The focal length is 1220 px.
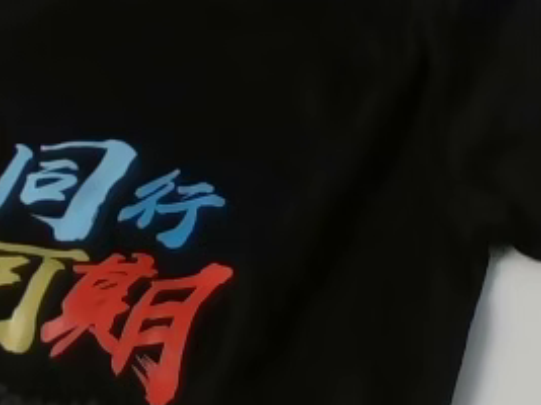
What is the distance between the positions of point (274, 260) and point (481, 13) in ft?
0.574

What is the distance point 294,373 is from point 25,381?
103 millimetres

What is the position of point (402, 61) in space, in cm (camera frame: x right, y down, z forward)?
(6.1, -6.5, 56.4)

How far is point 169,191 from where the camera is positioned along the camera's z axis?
0.527 m

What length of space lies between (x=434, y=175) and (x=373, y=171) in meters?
0.026

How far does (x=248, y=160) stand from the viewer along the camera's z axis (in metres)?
0.534

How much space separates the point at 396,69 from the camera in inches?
22.11

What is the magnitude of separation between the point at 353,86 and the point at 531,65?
0.081m

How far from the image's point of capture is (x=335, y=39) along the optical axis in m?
0.584

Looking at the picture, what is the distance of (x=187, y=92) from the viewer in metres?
0.573

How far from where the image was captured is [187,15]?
0.613 metres

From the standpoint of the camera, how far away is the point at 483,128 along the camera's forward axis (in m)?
0.527

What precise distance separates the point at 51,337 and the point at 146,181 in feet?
0.287

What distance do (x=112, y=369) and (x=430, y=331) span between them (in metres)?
0.121

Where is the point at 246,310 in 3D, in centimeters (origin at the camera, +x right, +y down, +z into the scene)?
(-0.9, 4.2, 47.5)

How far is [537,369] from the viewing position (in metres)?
0.437

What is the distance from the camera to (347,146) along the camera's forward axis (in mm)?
531

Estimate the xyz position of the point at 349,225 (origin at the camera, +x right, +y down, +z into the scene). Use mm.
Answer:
(32, 10, 499)
